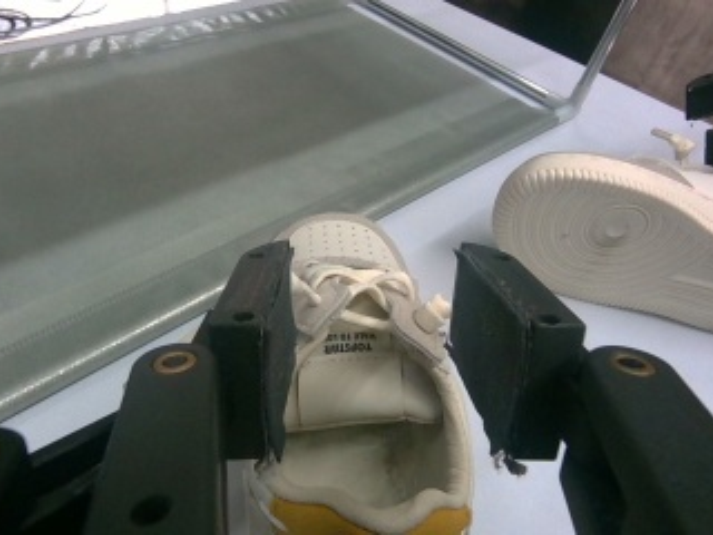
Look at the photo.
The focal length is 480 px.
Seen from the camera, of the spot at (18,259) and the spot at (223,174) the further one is the spot at (223,174).
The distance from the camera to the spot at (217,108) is 32.5 cm.
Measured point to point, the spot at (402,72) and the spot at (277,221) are 21.3 cm apart.
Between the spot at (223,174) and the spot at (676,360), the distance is 25.6 cm.
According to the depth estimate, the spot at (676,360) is 24.4 cm from the camera.
